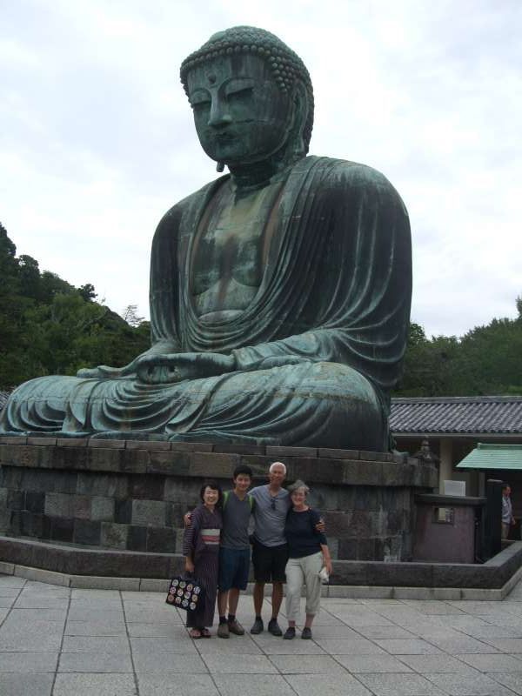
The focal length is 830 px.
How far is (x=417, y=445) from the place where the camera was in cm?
2262

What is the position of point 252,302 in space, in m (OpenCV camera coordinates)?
(-0.09, -0.51, 9.19)

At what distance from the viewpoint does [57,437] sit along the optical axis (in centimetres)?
824

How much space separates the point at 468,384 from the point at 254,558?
110 feet

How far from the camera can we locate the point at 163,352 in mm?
9789

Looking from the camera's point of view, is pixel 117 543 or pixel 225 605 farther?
pixel 117 543

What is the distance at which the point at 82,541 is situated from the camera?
7.46 m

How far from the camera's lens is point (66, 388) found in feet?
29.2

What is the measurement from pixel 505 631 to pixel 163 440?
3427 mm

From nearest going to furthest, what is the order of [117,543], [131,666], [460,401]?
1. [131,666]
2. [117,543]
3. [460,401]

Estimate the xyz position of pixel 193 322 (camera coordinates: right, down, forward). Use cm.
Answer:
(-78, -30, 960)

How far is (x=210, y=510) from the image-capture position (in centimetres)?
514

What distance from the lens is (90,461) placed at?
7.39m

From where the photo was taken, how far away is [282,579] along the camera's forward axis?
5344mm

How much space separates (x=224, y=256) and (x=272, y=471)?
191 inches

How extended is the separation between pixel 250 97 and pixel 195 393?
3.88 metres

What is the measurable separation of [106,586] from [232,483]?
1.41 m

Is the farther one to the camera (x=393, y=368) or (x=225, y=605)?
(x=393, y=368)

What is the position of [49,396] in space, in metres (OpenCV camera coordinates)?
(-2.29, 0.52, 8.95)

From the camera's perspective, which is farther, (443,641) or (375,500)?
(375,500)

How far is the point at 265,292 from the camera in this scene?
30.0 feet

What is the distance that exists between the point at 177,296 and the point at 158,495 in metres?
4.03

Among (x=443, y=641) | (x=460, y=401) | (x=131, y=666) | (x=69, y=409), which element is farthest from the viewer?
(x=460, y=401)
